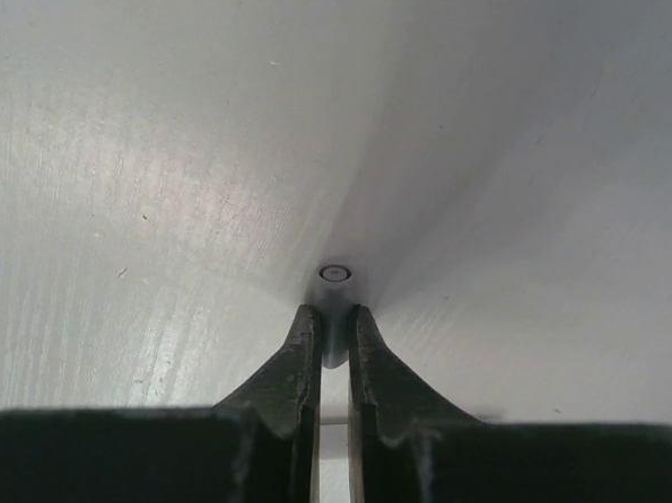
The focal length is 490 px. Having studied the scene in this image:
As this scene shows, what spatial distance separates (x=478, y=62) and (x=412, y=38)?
1.7cm

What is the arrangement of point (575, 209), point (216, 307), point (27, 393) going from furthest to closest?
point (27, 393) → point (216, 307) → point (575, 209)

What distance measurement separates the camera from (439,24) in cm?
11.1

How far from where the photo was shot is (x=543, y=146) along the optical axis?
0.406 feet

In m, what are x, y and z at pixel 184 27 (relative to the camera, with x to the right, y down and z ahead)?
(-0.035, -0.052, 0.113)

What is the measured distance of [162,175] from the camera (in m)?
0.131

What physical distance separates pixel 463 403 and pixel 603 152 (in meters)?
0.094

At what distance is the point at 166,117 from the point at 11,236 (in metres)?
0.062

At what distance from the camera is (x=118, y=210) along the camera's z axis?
0.136 metres

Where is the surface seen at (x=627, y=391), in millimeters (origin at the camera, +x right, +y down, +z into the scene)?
(101, 49, 166)

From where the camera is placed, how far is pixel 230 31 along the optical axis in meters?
0.113

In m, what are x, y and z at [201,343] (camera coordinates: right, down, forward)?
(-0.044, 0.030, 0.159)

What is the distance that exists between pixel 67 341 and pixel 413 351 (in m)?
0.114

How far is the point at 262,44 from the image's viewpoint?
0.114 metres

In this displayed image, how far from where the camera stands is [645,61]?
0.113 m

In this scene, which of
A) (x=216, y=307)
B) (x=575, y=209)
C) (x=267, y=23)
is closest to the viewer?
(x=267, y=23)

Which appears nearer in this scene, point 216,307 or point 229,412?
point 229,412

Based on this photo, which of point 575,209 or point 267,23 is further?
point 575,209

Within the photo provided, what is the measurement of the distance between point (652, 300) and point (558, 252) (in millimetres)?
37

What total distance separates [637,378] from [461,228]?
8.8cm

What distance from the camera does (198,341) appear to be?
0.159m

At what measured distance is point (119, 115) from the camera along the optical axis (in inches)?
4.85

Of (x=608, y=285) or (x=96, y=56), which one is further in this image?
(x=608, y=285)
